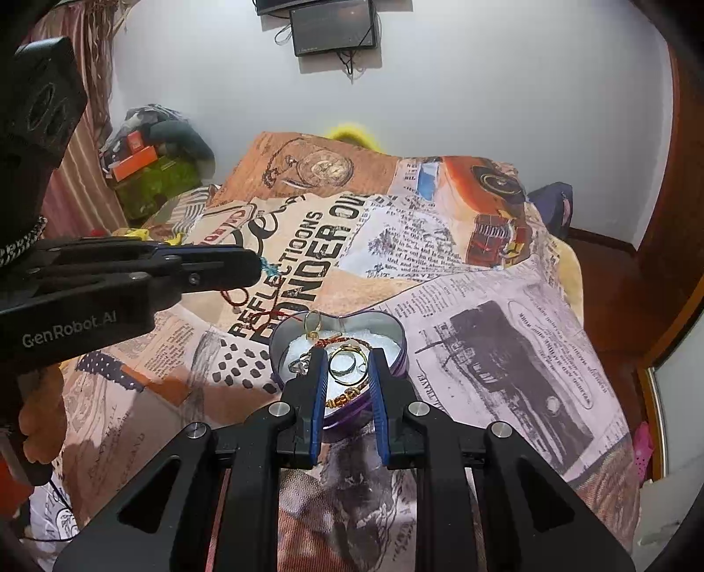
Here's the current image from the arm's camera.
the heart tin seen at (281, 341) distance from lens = 206 millimeters.
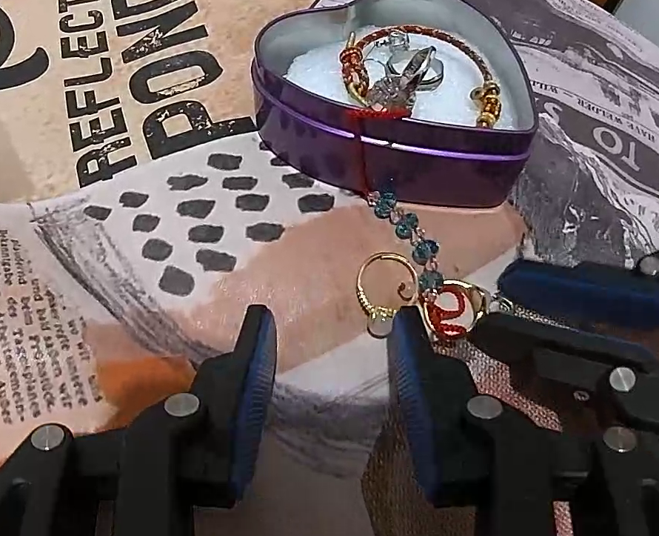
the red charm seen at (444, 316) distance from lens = 136 millimeters.
